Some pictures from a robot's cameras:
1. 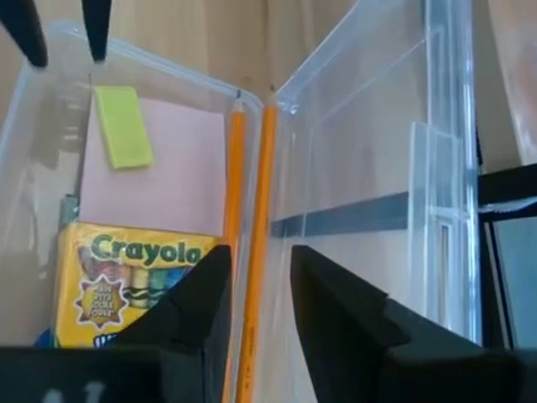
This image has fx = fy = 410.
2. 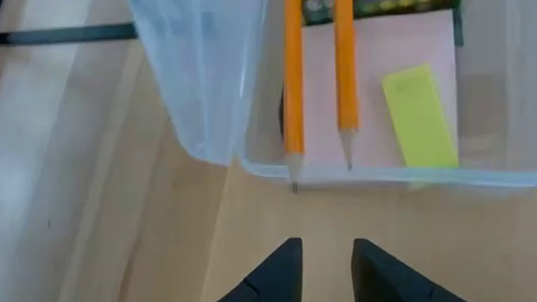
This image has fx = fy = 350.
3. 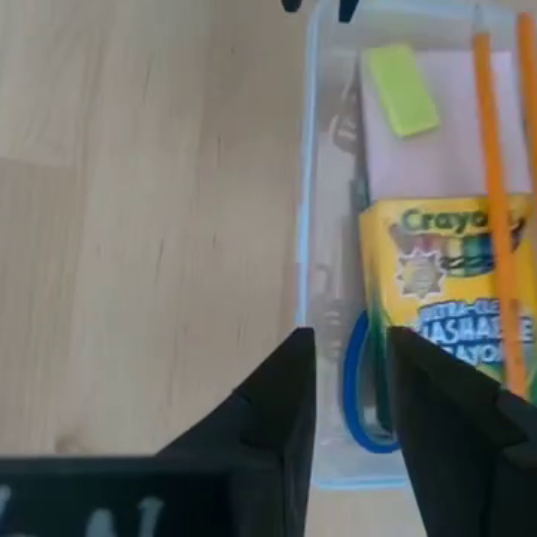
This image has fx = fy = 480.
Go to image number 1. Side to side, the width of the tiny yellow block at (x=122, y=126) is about 1.0 in.
